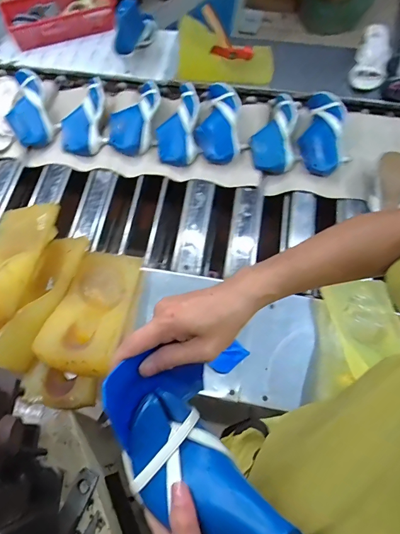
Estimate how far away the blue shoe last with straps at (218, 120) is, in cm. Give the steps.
Edge pixels: (218, 83), (215, 164)
Actual span ≈ 21.5 cm
Span in pixels = √((218 − 215)² + (164 − 83)²) = 81 px
Focal length ≈ 360 px
Depth = focal length × actual span ÷ span in pixels = 360 × 21.5 ÷ 81 = 95.6 cm
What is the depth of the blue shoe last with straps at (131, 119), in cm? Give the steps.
Edge pixels: (148, 81), (131, 156)
Actual span ≈ 21.1 cm
Span in pixels = √((148 − 131)² + (156 − 81)²) = 77 px
Depth = focal length × actual span ÷ span in pixels = 360 × 21.1 ÷ 77 = 98.6 cm
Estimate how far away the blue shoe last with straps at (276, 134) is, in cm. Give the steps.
Edge pixels: (280, 94), (274, 175)
Actual span ≈ 21.7 cm
Span in pixels = √((280 − 274)² + (175 − 94)²) = 81 px
Depth = focal length × actual span ÷ span in pixels = 360 × 21.7 ÷ 81 = 96.4 cm
